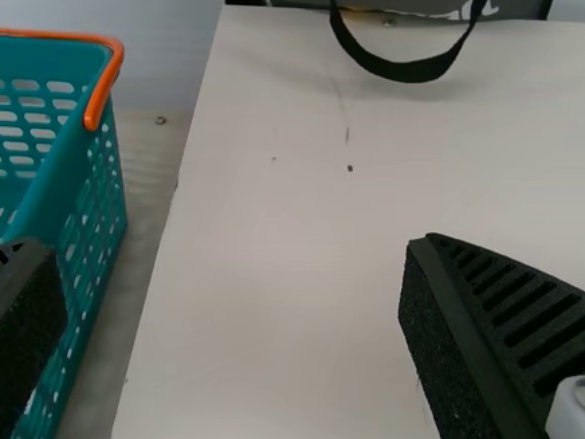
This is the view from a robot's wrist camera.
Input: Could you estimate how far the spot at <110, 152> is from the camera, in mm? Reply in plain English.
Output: Relative to the camera, the spot at <110, 152> sits at a depth of 425 millimeters.
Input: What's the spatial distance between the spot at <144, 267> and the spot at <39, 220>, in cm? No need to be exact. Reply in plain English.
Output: The vector from the spot at <144, 267> to the spot at <39, 220> has a length of 21 centimeters.
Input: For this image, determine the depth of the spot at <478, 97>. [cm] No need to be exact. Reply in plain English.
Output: In camera coordinates, the spot at <478, 97> has a depth of 45 centimeters.
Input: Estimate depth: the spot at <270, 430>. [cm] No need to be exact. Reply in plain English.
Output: Relative to the camera, the spot at <270, 430> sits at a depth of 28 centimeters.
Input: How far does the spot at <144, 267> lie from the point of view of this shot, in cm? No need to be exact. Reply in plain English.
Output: The depth of the spot at <144, 267> is 50 centimeters.
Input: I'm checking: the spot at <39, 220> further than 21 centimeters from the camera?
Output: yes
